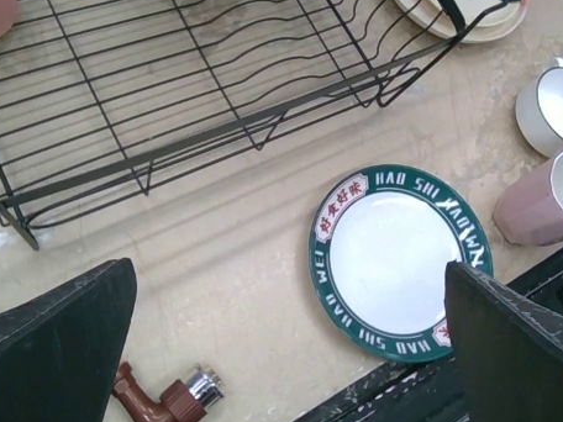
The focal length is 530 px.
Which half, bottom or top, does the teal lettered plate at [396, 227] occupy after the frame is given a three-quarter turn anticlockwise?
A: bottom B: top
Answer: A
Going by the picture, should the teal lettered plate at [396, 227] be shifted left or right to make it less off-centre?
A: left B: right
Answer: A
